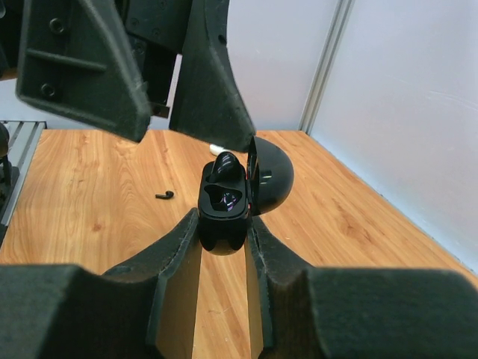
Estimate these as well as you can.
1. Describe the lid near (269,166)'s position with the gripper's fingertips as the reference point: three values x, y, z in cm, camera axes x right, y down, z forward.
(1.9, -2.4, -3.4)
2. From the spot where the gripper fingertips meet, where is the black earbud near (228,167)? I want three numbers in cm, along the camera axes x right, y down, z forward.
(0.3, -2.4, -2.0)
